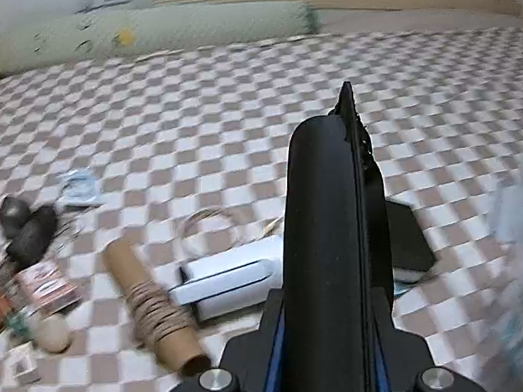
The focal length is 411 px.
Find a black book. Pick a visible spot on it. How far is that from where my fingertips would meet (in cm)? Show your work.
Where the fingertips would meet: pixel (321, 304), depth: about 13.1 cm
Black book: pixel (409, 243), depth: about 46.7 cm
Ahead = object depth - fingertip depth = 46.7 - 13.1 = 33.6 cm
Right of the fingertips: about 10.3 cm
Down from the fingertips: about 1.9 cm
Straight-line distance = sqrt(ahead^2 + right^2 + down^2) = sqrt(33.6^2 + 10.3^2 + 1.9^2) = 35.2 cm
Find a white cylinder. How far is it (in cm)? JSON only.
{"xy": [230, 280], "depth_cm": 40.3}
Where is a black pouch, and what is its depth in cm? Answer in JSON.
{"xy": [327, 246], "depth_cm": 10.5}
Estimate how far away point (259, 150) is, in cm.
65.3
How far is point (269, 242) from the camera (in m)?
0.434
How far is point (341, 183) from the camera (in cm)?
11.8
